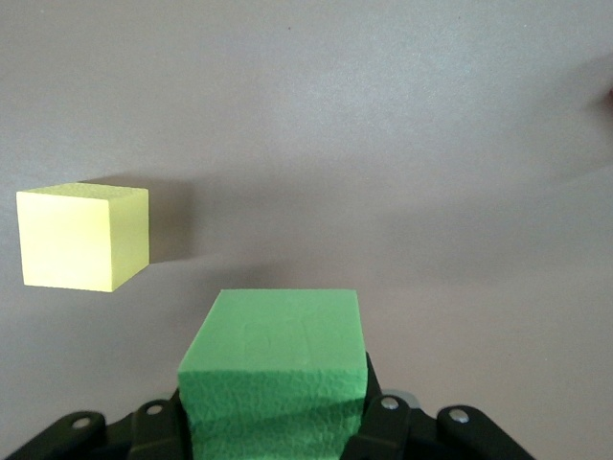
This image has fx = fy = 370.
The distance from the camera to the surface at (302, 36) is 258 millimetres.
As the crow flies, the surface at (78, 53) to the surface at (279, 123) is 153 millimetres.
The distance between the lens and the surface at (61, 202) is 234 millimetres.
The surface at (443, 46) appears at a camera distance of 257 millimetres.
